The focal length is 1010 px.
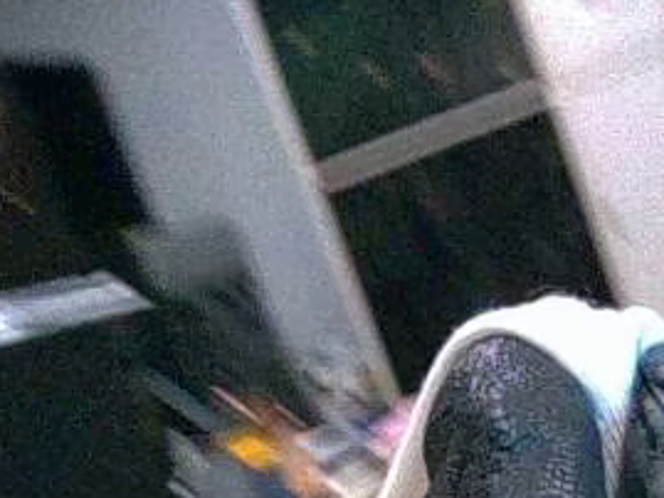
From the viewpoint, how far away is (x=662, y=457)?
73 millimetres

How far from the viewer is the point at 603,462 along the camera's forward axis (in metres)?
0.07

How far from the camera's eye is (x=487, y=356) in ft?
0.27

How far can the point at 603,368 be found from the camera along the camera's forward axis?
0.09 m

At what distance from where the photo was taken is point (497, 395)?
76 mm

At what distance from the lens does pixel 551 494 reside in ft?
0.21

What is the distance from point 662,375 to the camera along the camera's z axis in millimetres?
84

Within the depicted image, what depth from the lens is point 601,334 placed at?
0.09 m
